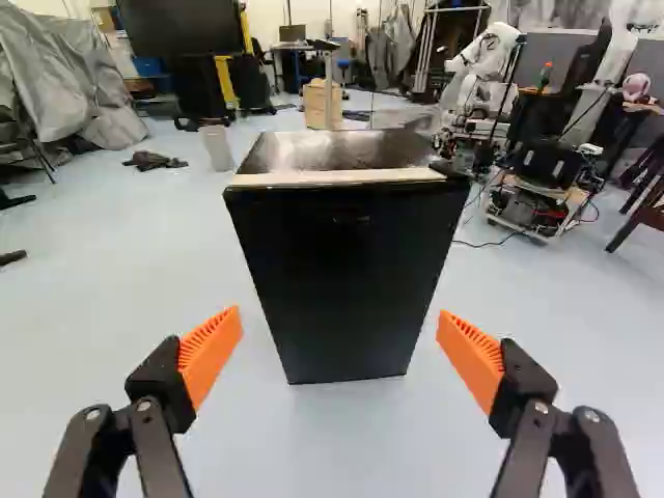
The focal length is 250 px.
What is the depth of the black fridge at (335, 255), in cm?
56.6
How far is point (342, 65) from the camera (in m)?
6.154
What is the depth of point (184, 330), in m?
1.147
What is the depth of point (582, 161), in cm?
123.5
